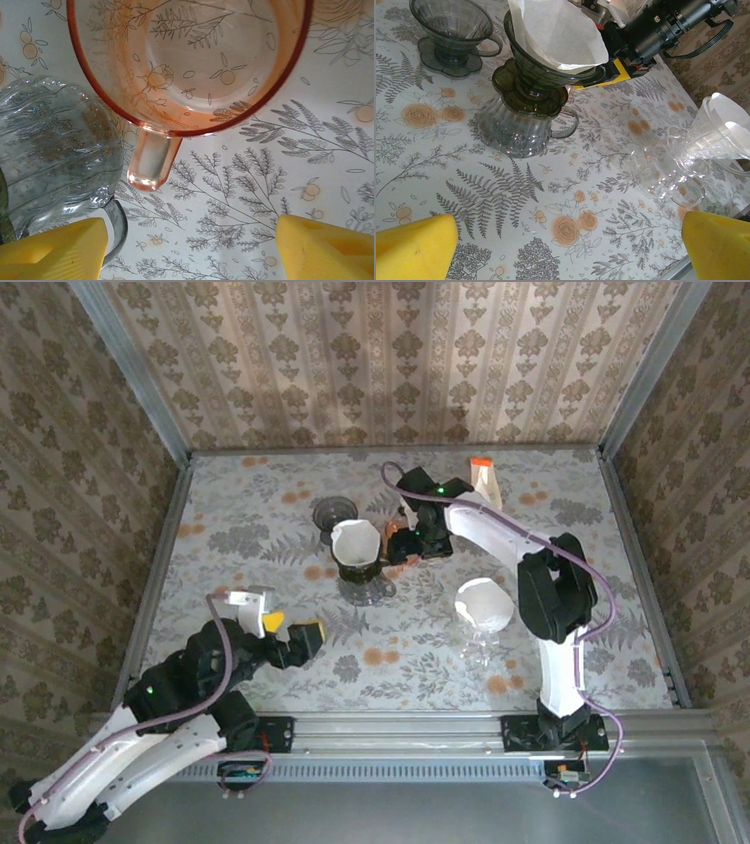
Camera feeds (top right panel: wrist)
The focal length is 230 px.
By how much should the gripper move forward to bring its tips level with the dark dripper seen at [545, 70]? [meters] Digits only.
0.140
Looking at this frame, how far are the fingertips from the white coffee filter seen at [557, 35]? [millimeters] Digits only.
232
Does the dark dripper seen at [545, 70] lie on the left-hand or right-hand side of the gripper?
left
